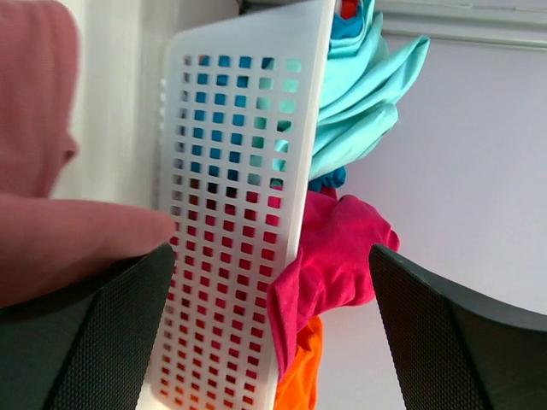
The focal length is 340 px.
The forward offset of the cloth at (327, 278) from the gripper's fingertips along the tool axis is 2.9 centimeters.
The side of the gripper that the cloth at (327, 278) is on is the right.
